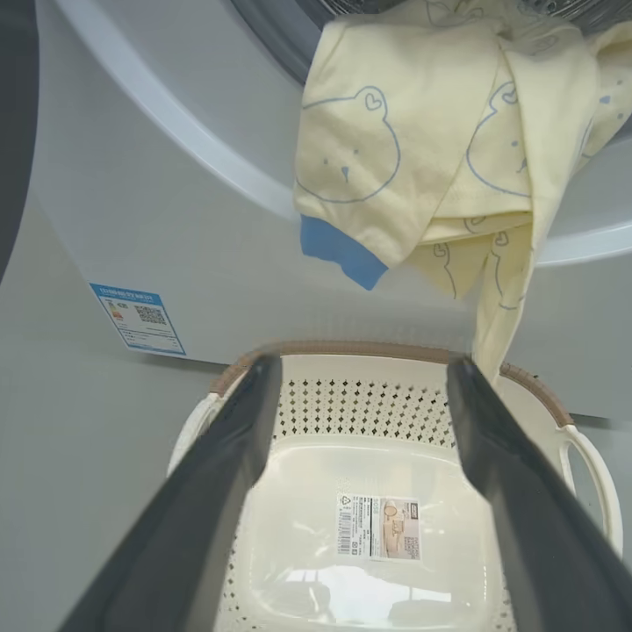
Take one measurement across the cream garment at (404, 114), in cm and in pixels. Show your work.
True size ≈ 15.2 cm
Edge pixels: (311, 65), (561, 197)
Apparent size = √((561 - 311)² + (197 - 65)²) = 283 px
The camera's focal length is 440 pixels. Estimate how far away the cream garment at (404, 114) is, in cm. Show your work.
Depth = focal length × true size / apparent size = 440 × 15.2 / 283 = 23.6 cm
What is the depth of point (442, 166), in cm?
23.9
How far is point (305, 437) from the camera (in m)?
0.449
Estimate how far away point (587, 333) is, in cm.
36.3
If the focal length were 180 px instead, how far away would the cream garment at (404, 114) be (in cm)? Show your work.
Depth = focal length × true size / apparent size = 180 × 15.2 / 283 = 9.7 cm
